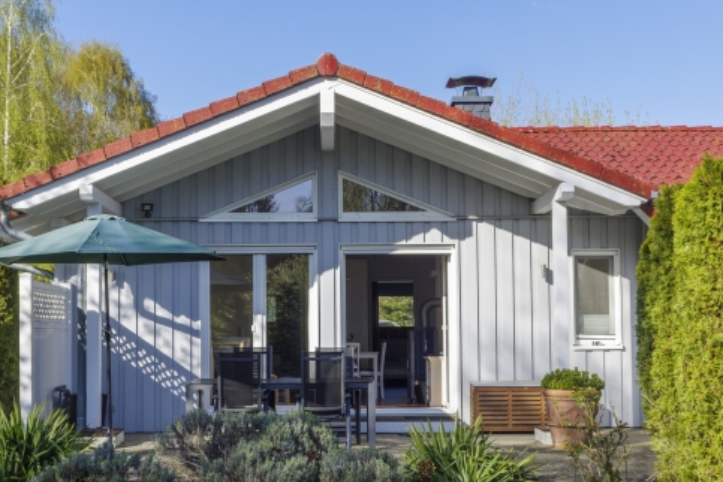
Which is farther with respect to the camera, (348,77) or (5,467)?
(348,77)

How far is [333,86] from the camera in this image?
8.93 metres

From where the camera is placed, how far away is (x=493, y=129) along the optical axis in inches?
353

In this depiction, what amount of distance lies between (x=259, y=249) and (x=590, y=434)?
4.97m

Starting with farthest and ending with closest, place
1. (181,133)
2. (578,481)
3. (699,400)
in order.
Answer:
(181,133)
(578,481)
(699,400)

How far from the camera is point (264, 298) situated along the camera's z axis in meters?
10.1

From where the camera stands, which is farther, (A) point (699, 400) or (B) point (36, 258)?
(B) point (36, 258)

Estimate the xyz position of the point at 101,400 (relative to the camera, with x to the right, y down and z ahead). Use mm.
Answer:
(-2822, 1727, 9460)

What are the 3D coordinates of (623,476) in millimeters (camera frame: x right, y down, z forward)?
(2102, 1892, 7036)

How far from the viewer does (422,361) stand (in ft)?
42.7

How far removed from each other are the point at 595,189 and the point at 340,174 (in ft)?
9.46

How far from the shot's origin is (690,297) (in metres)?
4.95

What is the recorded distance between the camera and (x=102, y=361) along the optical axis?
9457mm

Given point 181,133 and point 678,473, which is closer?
point 678,473

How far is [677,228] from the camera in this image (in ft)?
17.0

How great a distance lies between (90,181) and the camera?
8813mm

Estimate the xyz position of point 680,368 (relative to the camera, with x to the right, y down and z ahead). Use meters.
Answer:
(1.83, 0.74, 5.07)

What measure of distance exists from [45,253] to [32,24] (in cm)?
1743

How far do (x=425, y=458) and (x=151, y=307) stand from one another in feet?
15.9

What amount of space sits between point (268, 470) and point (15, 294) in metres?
8.58

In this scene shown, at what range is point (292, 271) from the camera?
33.6ft

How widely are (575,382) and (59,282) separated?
607 cm

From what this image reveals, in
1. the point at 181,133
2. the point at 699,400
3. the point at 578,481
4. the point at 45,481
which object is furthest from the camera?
the point at 181,133
